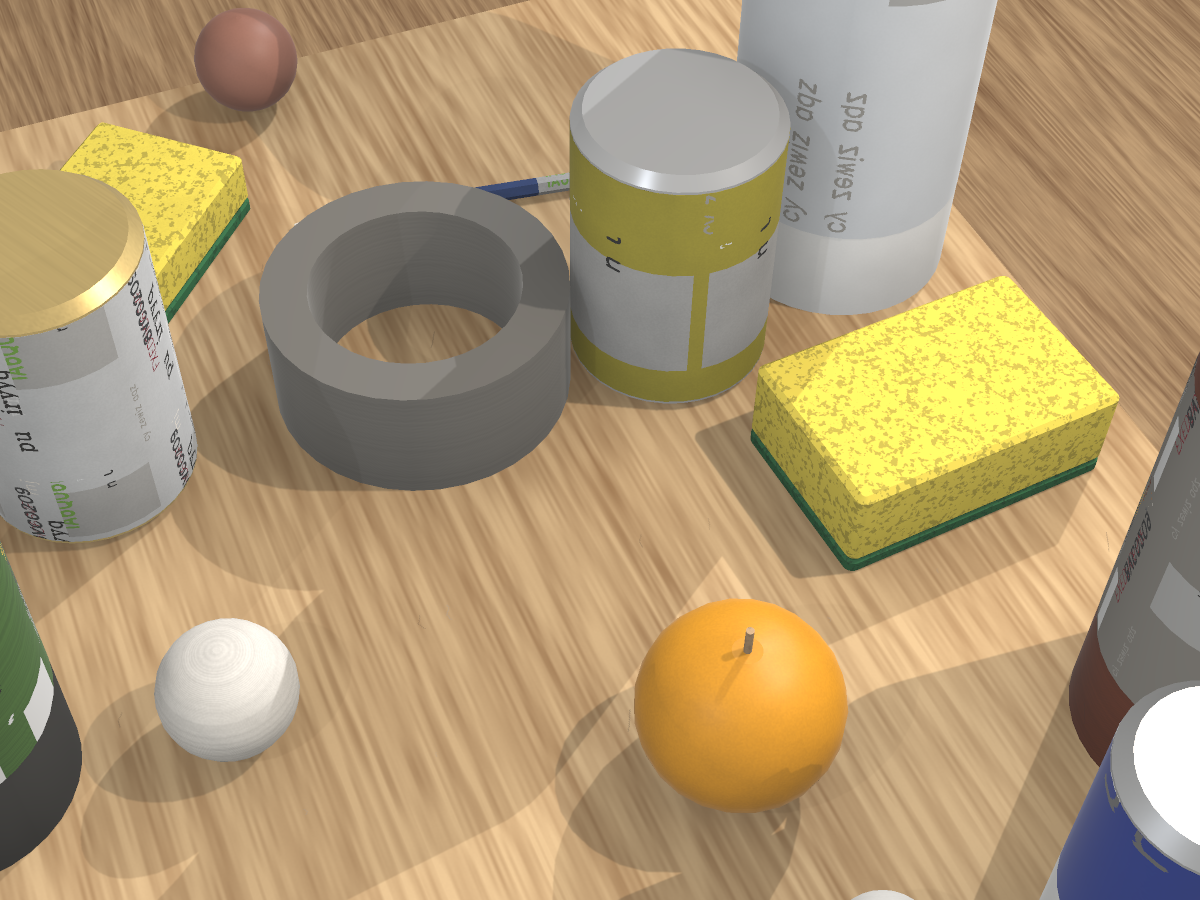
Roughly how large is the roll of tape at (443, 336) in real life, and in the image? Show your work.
Physical size ≈ 10.5 cm
Opposite edges: (265, 336), (569, 336)
Apparent size = 569 - 265 = 304 px
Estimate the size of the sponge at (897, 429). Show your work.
Physical size ≈ 11.3 cm
Opposite edges: (780, 480), (1079, 353)
Apparent size = √((1079 - 780)² + (480 - 353)²) = 325 px
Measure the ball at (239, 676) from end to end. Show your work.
Physical size ≈ 4.3 cm
Opposite edges: (175, 741), (278, 638)
Apparent size = √((278 - 175)² + (741 - 638)²) = 146 px
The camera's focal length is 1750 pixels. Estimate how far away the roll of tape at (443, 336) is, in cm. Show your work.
Depth = focal length × physical size / apparent size = 1750 × 10.5 / 304 = 60.4 cm
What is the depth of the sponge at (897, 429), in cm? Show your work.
Depth = focal length × physical size / apparent size = 1750 × 11.3 / 325 = 60.8 cm
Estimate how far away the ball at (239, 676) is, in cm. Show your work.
Depth = focal length × physical size / apparent size = 1750 × 4.3 / 146 = 51.5 cm
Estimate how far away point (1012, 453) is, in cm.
59.1
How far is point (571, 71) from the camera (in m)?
0.773
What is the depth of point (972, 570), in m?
0.600
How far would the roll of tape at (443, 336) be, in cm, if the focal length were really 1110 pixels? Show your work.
Depth = focal length × physical size / apparent size = 1110 × 10.5 / 304 = 38.3 cm
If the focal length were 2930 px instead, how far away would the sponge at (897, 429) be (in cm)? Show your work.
Depth = focal length × physical size / apparent size = 2930 × 11.3 / 325 = 101.9 cm
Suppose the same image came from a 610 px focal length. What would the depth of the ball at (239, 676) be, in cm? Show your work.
Depth = focal length × physical size / apparent size = 610 × 4.3 / 146 = 18.0 cm
